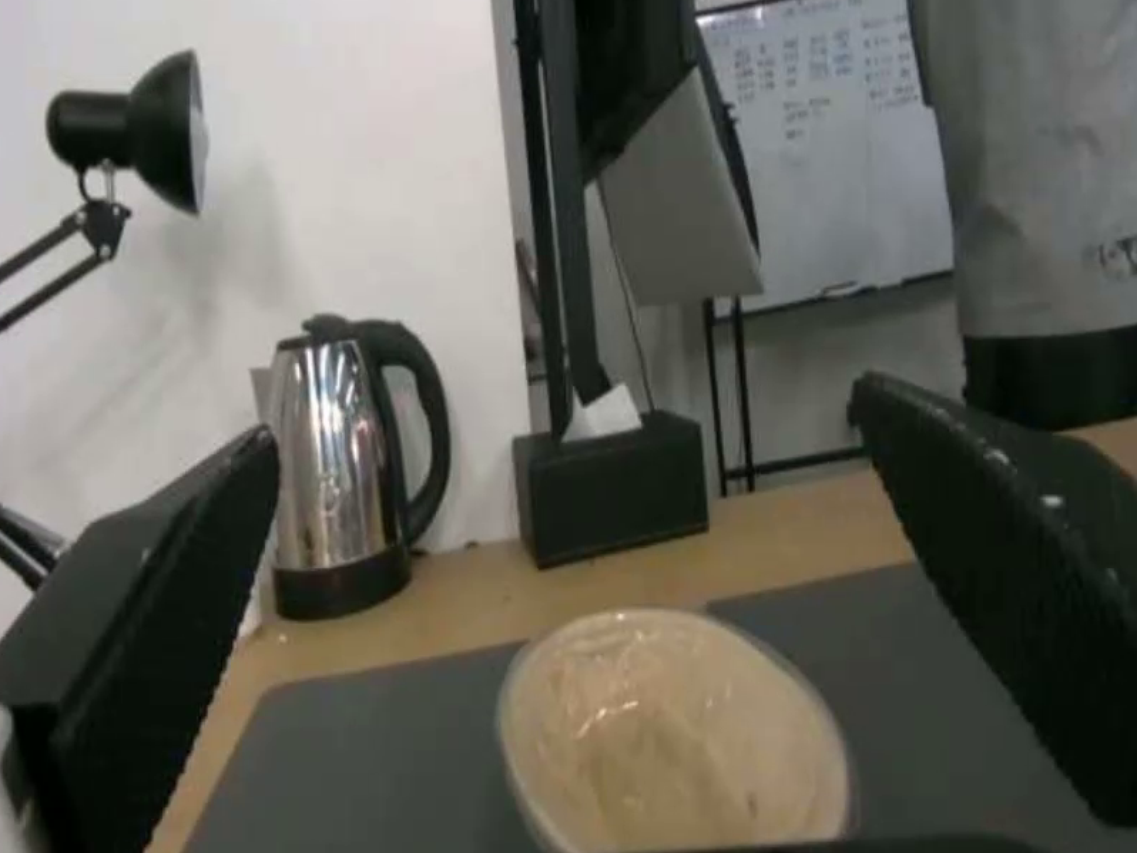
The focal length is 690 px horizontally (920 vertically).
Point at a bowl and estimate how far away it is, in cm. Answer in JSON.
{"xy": [677, 738], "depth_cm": 37.0}
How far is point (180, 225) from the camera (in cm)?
83.6
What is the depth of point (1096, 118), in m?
1.055
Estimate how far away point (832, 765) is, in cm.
28.1
